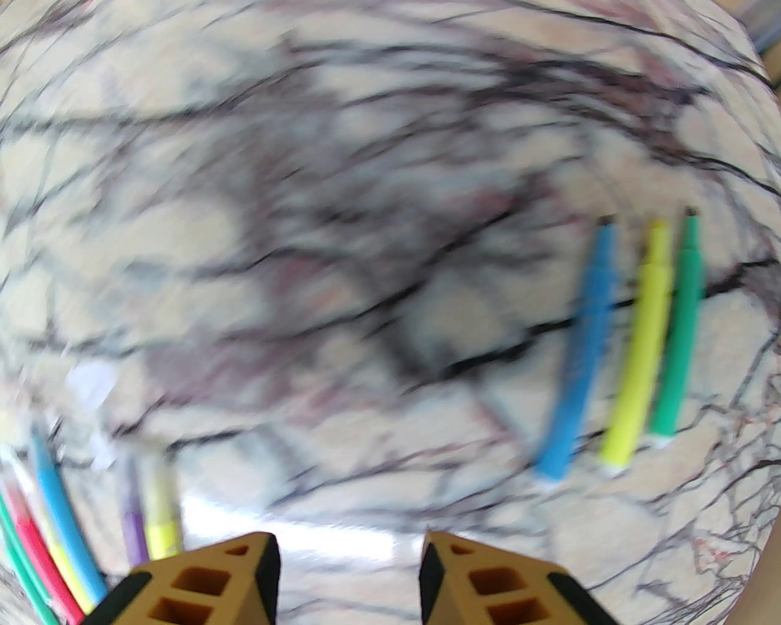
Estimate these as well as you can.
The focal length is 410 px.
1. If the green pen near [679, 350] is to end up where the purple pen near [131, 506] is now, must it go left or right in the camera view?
Left.
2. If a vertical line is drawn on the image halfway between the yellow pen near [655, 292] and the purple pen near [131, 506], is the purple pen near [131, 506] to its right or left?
Left.
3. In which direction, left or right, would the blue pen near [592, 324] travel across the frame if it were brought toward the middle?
Left.
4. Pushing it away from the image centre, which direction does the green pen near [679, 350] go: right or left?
Right.
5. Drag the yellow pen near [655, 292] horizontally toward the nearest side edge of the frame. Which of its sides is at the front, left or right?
Right.
